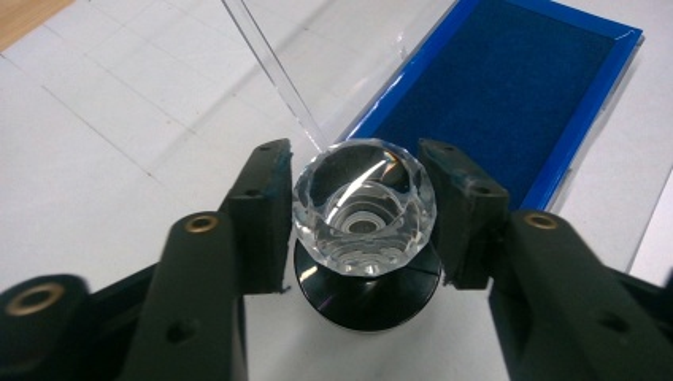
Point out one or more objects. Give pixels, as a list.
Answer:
- crystal-topped stamp (364, 208)

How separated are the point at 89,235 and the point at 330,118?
0.13 m

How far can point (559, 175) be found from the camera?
0.14 meters

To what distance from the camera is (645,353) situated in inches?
1.87

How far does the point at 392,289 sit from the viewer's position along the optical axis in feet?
0.43

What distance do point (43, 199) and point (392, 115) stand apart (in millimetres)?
175

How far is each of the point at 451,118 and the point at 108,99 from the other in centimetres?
18.6

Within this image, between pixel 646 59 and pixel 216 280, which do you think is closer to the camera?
pixel 216 280

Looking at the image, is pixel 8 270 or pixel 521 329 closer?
pixel 521 329

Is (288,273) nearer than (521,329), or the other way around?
(521,329)

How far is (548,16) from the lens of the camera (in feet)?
0.57

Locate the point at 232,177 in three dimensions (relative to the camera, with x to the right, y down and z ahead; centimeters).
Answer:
(-5.0, -0.7, 16.6)

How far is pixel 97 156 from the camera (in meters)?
0.18

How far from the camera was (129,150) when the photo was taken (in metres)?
0.18

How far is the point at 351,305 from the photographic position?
5.06 inches

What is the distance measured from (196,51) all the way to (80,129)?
0.08m

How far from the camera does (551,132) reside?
0.14 meters

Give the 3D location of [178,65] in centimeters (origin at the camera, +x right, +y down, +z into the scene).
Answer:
(-9.3, -7.3, 20.1)
